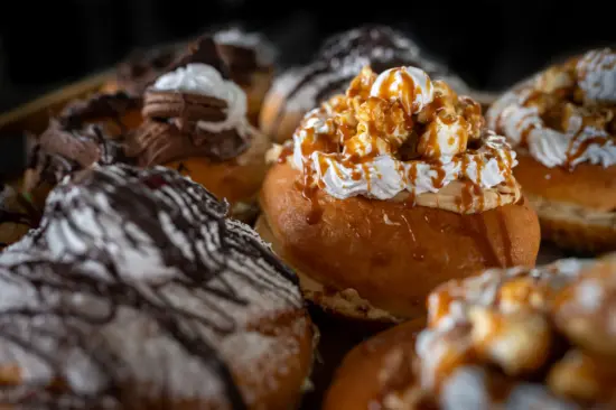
Question: Q: distance between the white icing seen at column 398, row 170 and the caramel popcorn topped donut seen at column 404, row 145?
Answer: About 1.8 cm

Question: Determine the physical width of the glazed donut seen at column 393, row 197.
Answer: About 9.2 cm

Question: distance from camera to the white icing seen at column 398, row 170?
Answer: About 28.7 cm

